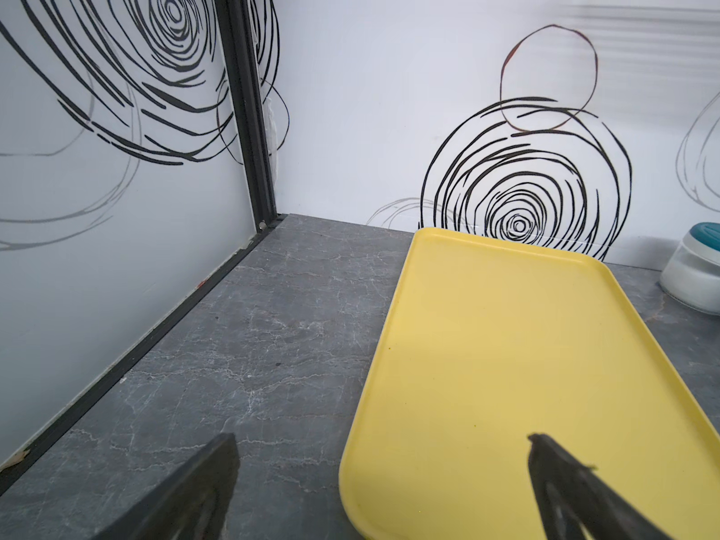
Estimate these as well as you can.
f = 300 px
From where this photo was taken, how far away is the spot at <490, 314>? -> 0.33 m
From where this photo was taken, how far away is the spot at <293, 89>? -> 0.48 m
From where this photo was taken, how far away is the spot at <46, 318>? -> 0.27 m
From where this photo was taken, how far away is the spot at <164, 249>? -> 0.37 m
